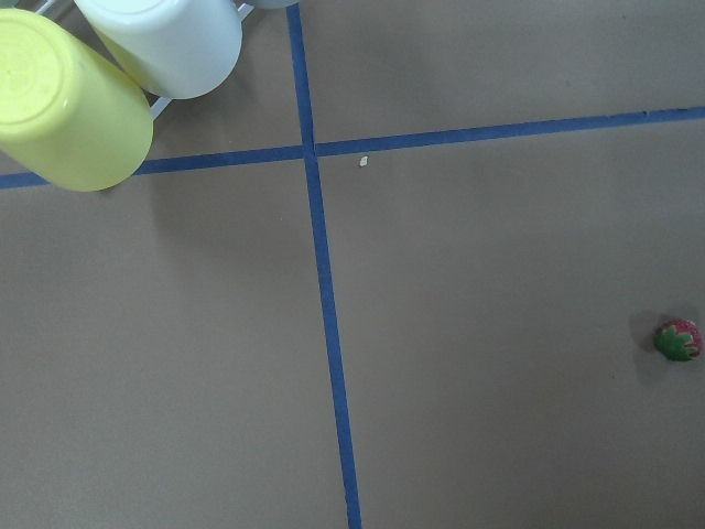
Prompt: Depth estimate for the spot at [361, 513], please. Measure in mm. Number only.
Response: 379

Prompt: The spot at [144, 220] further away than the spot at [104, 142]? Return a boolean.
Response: true

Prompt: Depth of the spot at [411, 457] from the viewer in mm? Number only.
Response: 382

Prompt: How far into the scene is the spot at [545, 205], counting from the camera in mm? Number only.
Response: 394

